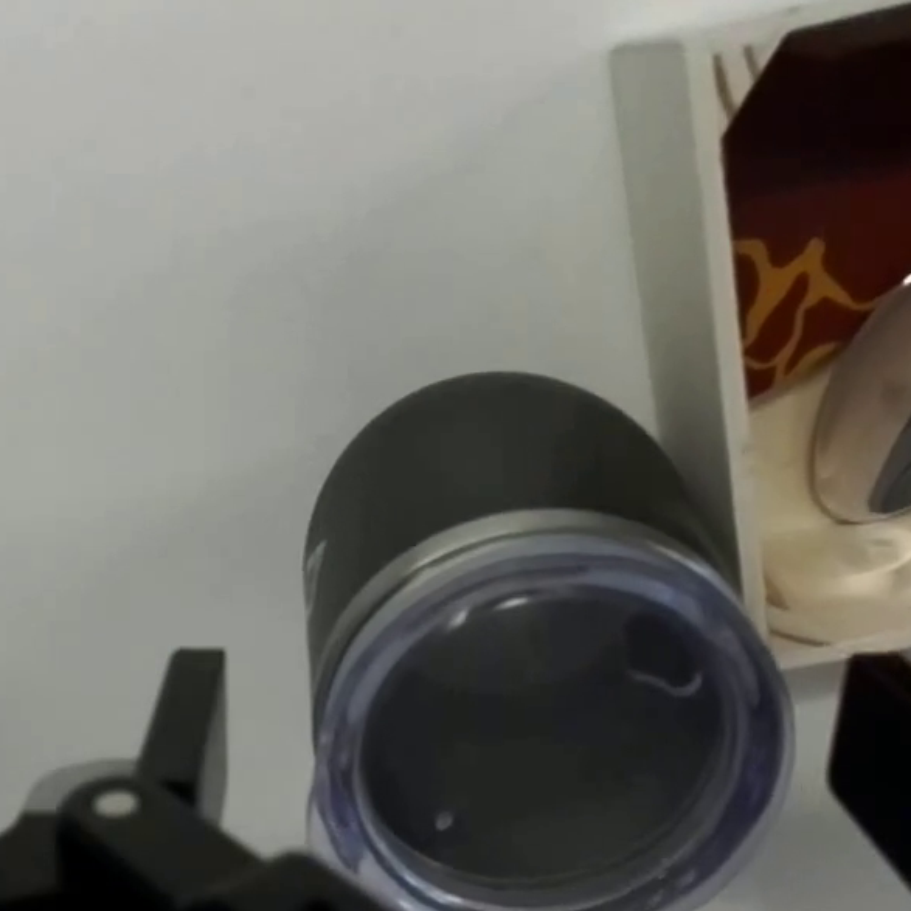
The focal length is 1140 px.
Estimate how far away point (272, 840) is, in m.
0.34
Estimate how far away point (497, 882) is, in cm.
20.7
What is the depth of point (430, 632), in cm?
18.5
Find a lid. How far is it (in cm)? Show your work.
Pixel: (556, 731)
Edge pixels: (320, 735), (789, 726)
Apparent span = √((789 − 320)² + (735 − 726)²) = 469 px
Real span ≈ 7.8 cm
Depth = focal length × real span ÷ apparent span = 1140 × 7.8 ÷ 469 = 19.0 cm
